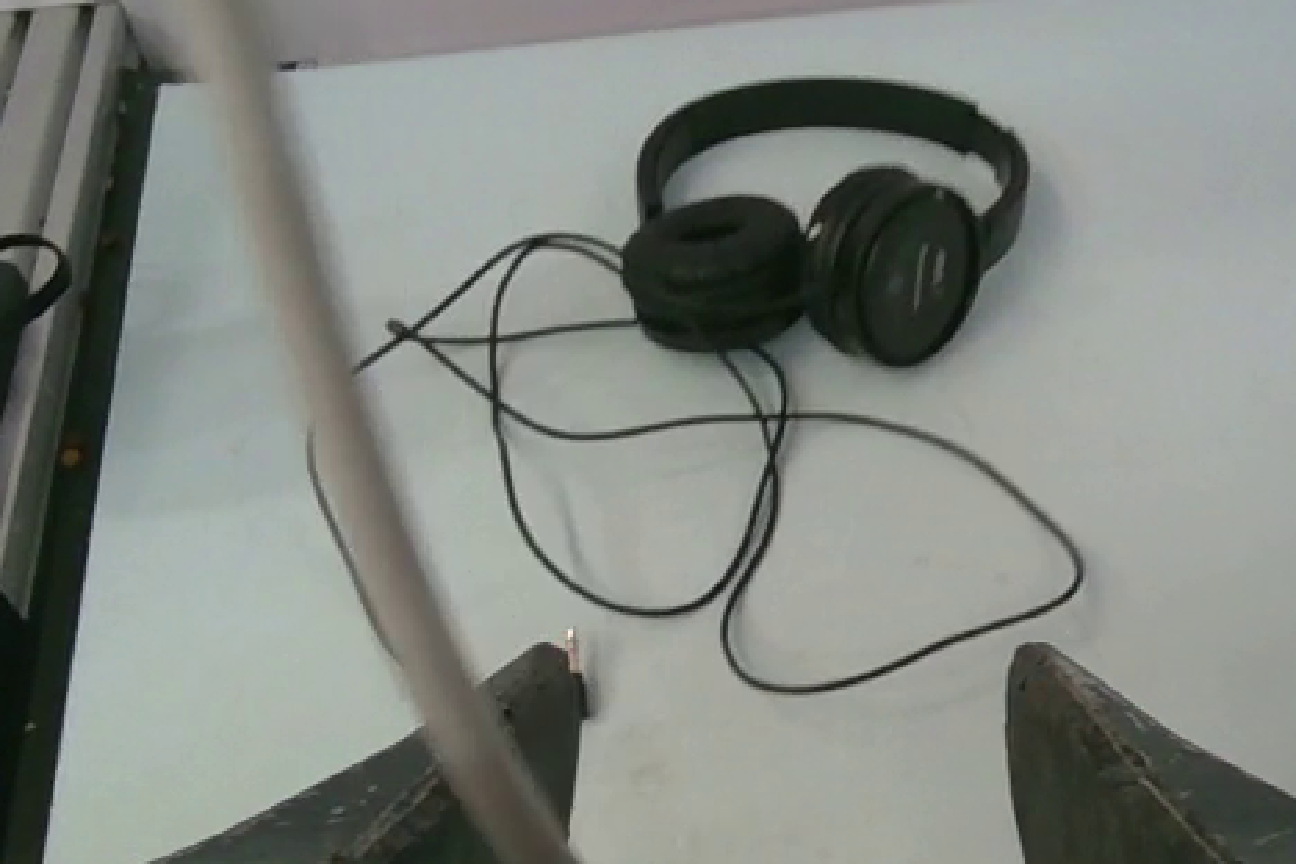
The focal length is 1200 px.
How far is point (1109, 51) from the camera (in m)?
0.588
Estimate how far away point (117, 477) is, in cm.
40.9
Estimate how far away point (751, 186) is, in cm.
51.3
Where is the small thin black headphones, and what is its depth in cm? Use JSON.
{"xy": [735, 275], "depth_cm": 41.4}
